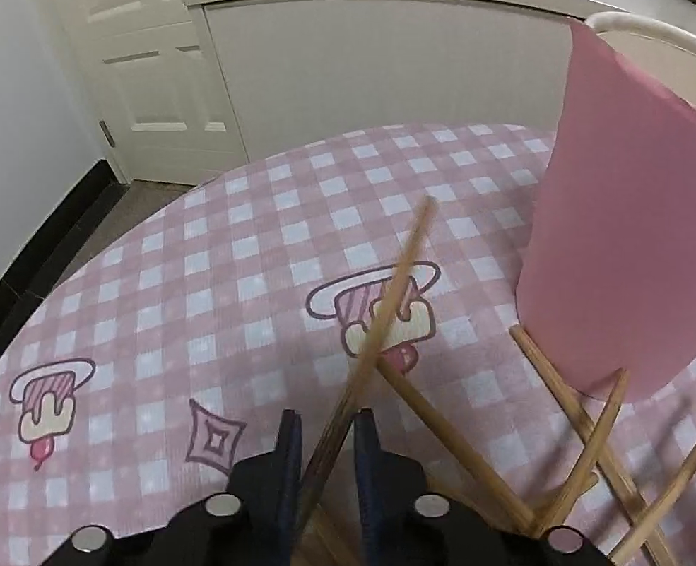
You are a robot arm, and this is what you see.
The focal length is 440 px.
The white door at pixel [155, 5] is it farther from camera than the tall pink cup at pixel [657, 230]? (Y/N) Y.
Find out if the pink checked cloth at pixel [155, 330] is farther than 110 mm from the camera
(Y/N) Y.
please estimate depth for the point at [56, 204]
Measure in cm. Maybe 127.2 cm.
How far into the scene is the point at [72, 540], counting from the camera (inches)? Maybe 2.2 in.
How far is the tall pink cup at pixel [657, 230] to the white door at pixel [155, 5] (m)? It's about 1.178 m.
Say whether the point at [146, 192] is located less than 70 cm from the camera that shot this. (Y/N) N.
